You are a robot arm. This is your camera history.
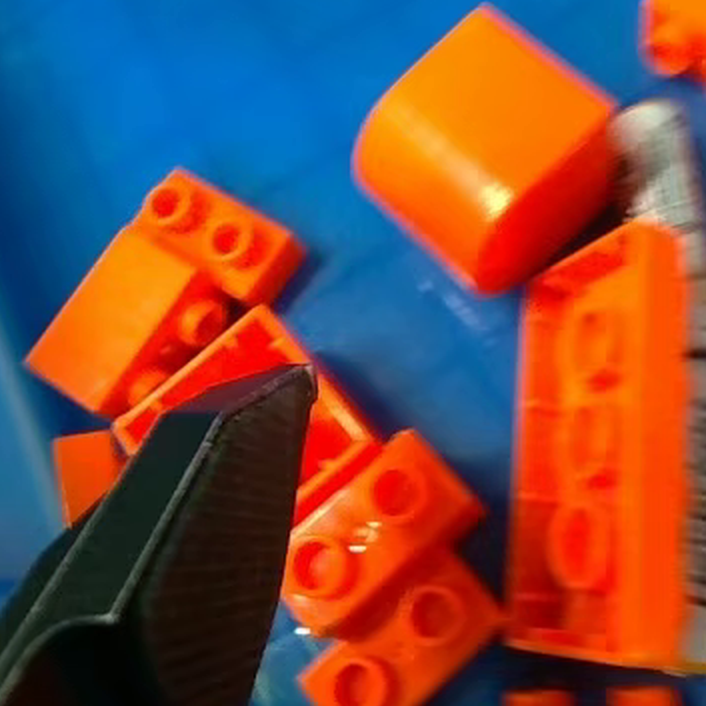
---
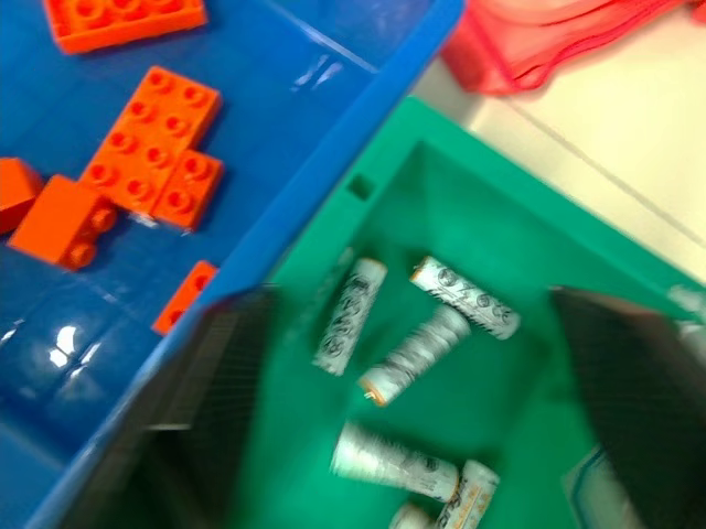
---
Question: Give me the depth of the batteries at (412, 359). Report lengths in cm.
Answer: 17.5 cm

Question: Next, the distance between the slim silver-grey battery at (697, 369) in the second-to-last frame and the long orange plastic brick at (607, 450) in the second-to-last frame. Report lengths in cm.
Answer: 2.1 cm

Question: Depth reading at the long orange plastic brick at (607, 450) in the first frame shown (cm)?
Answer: 11.9 cm

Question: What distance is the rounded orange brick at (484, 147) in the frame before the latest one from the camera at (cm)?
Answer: 12.8 cm

